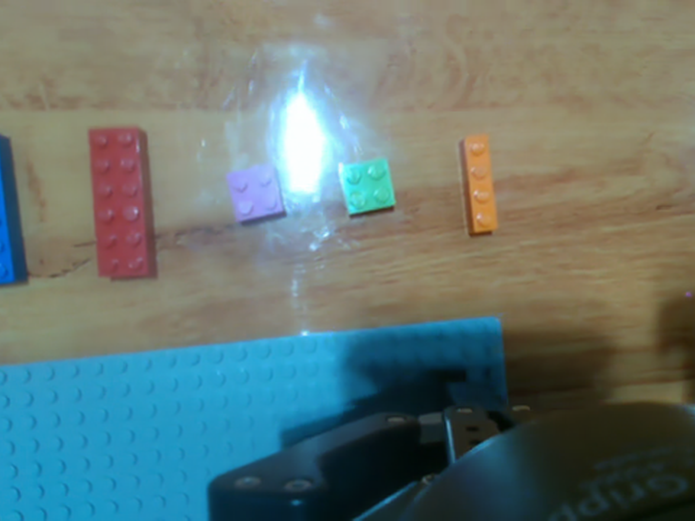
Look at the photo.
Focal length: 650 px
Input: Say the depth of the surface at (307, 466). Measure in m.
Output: 0.117
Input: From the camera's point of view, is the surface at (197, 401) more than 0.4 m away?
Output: no
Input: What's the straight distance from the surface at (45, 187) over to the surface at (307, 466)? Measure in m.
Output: 0.157
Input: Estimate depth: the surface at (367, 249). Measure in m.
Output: 0.228
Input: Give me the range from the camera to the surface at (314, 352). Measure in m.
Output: 0.226
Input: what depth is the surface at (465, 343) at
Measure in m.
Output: 0.227
